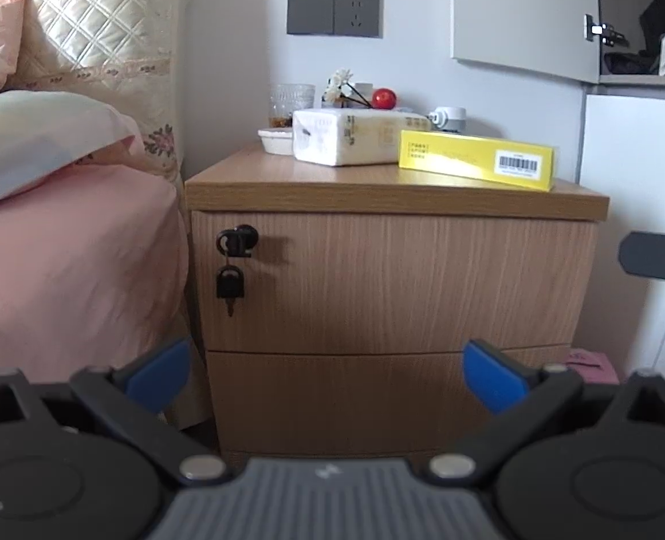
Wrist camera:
How far back from the lens is the white tissue pack at 353,138? In m, please.

around 0.429 m

Tell me the distance from the viewpoint to the nightstand at 393,201. In m, please.

around 0.360 m

Say the depth of the small red ball at 384,98. In m, please.

around 0.499 m

Need the camera-distance difference: point 182,280 minus the key at 231,284. In m, please.

around 0.218 m

How far does the yellow box at 476,158 lie from the point of view of this shot? In m, please.

around 0.396 m

Work out how far point 232,119 is from the camera's viewpoint. In m, please.

around 0.764 m

what depth is point 35,403 at
In m, please.

around 0.068 m

Quick one: depth of point 166,268? In m, please.

around 0.534 m

